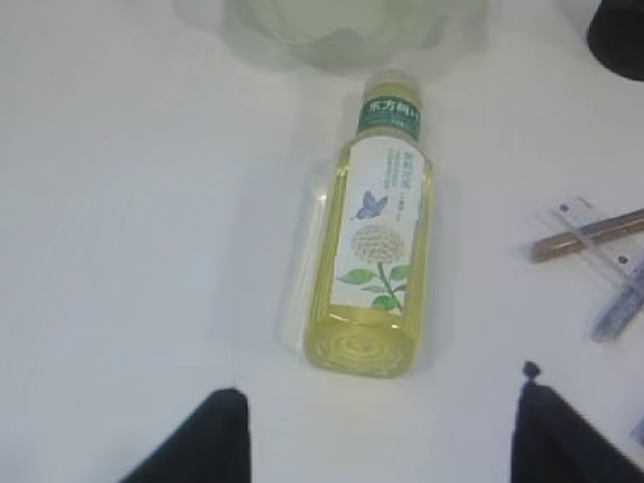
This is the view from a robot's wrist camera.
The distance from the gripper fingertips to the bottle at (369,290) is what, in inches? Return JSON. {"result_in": 10.1}
